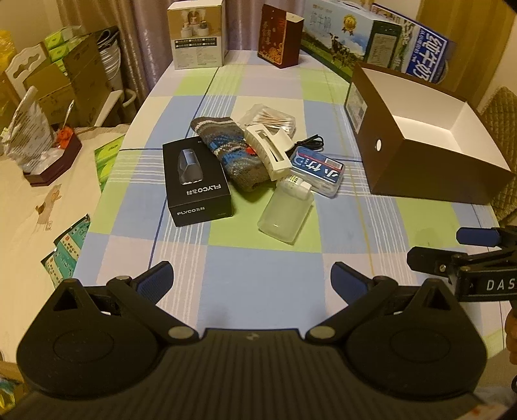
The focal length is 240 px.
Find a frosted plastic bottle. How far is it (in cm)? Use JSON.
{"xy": [282, 217], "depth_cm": 32.1}
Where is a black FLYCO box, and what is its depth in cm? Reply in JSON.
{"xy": [198, 191], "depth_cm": 29.8}
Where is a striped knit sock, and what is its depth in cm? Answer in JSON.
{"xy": [221, 134], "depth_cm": 33.5}
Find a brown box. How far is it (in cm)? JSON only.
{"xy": [424, 145], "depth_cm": 25.7}
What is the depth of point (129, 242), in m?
0.30
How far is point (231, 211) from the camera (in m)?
0.32
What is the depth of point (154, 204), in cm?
33.8
